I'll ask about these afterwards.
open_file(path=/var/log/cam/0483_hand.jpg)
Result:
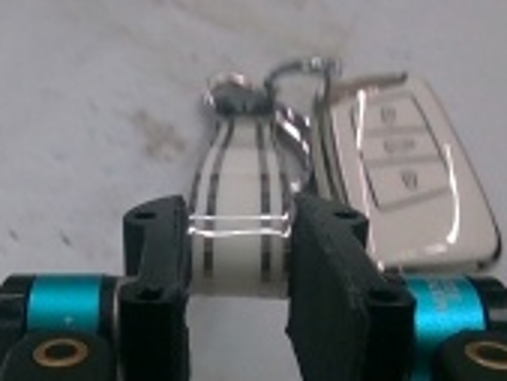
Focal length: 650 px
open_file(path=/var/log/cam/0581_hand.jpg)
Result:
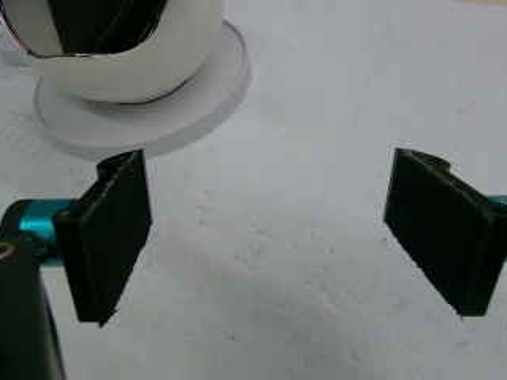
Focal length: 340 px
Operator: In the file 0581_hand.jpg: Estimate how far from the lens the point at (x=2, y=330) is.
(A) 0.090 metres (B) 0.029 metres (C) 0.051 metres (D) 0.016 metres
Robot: C
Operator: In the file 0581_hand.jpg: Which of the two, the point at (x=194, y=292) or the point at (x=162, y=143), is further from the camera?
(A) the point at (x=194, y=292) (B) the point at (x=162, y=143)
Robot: B
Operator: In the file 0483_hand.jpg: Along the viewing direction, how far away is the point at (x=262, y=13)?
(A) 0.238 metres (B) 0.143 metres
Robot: A
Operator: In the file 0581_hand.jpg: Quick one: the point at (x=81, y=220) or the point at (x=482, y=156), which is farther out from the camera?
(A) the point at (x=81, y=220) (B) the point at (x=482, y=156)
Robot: B
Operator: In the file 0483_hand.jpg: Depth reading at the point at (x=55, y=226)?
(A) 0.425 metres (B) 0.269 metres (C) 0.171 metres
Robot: C
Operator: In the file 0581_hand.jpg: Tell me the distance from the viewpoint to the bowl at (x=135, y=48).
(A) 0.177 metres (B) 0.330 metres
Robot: A
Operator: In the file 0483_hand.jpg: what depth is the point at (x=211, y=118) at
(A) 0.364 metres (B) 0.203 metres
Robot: B
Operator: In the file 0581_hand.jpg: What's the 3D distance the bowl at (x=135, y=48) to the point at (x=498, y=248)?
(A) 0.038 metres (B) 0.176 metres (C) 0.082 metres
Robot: B
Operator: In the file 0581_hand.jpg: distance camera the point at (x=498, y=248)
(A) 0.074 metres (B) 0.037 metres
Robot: A
